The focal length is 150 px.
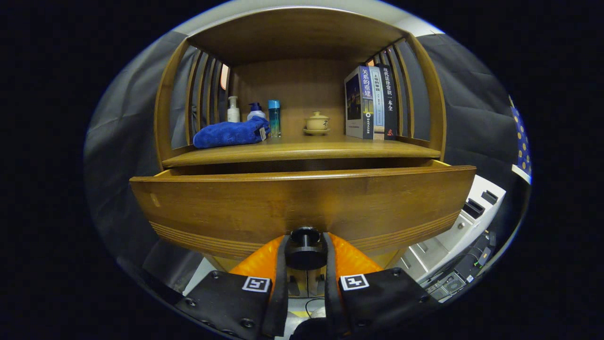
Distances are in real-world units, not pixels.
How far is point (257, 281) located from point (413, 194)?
0.177m

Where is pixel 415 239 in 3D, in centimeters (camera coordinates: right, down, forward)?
(16.1, 10.6, 16.7)

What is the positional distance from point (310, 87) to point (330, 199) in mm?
520

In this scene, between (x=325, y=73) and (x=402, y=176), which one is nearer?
(x=402, y=176)

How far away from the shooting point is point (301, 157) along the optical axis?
0.690 feet

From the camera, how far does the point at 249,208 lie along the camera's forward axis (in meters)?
0.141

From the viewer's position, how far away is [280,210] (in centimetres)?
14.4

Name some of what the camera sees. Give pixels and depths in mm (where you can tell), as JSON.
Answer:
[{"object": "brown wooden drawer", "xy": [302, 203], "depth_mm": 142}, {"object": "round dark drawer knob", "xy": [305, 235]}]

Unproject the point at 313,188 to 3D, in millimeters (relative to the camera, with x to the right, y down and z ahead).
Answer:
(6, 12, 137)

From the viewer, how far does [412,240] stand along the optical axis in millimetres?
167

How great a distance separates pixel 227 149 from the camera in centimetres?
26.4

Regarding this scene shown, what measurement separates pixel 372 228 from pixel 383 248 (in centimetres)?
4.8

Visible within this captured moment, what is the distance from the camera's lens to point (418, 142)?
286mm

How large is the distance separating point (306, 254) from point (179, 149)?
0.342m

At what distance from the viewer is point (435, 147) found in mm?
228

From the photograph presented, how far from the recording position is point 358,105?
14.76 inches

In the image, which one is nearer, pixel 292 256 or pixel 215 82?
pixel 292 256

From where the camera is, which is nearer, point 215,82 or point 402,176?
point 402,176
